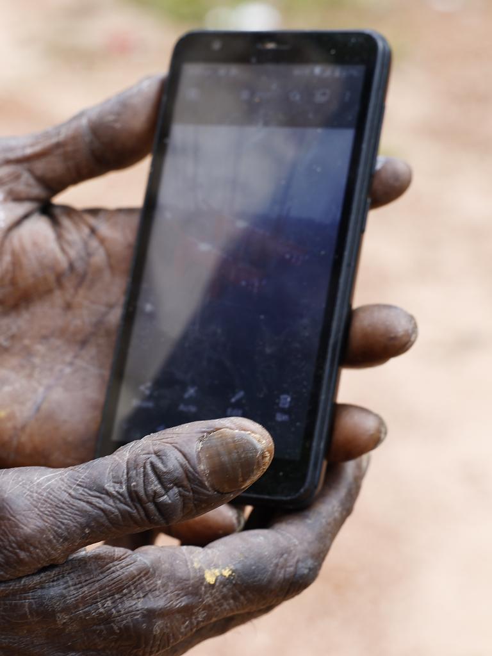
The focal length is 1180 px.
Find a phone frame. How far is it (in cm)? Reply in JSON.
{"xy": [349, 241], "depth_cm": 34.0}
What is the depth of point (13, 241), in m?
0.386
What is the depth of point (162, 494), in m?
0.277
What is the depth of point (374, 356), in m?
0.345
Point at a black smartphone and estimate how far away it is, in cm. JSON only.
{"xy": [252, 245], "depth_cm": 35.6}
